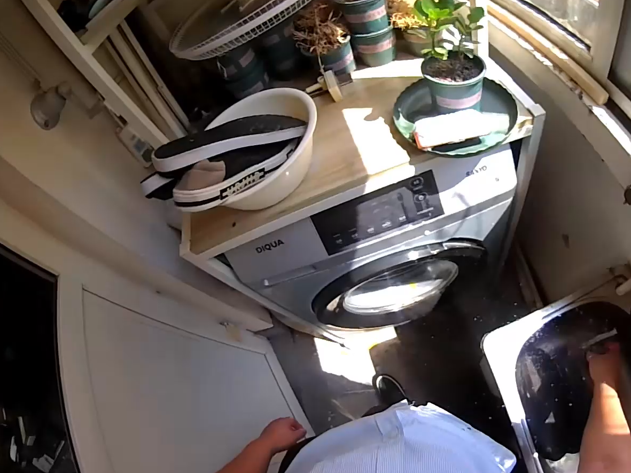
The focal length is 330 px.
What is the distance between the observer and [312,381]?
1.36m

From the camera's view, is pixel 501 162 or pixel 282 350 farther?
pixel 282 350

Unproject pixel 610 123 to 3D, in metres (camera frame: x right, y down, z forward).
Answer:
(0.443, -0.182, 0.328)

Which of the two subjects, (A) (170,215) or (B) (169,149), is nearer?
(B) (169,149)

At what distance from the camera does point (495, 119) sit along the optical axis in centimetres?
44.9

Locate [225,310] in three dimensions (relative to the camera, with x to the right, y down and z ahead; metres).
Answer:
(-0.352, 0.279, 1.218)

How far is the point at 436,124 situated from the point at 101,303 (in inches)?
33.16

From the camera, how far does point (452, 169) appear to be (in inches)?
21.21

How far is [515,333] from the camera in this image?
52.6 centimetres

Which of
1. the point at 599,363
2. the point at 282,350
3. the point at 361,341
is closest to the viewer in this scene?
the point at 599,363

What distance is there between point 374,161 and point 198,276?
83.1cm

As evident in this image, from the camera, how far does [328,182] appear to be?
20.85 inches

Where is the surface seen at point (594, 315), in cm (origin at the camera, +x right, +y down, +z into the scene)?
(57.2, 16.8, 48.7)

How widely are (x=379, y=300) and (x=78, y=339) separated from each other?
83.7cm

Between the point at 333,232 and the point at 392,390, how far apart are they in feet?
2.91

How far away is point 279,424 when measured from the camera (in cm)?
58.5

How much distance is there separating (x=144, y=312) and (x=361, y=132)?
0.76 metres

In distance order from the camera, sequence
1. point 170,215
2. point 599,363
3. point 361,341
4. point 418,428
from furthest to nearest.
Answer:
point 361,341 → point 170,215 → point 599,363 → point 418,428

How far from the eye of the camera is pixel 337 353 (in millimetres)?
1393

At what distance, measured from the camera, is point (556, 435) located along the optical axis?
0.45 meters

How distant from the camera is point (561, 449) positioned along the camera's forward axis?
0.43 m

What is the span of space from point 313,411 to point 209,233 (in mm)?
1032

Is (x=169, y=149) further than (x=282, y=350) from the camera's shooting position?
No
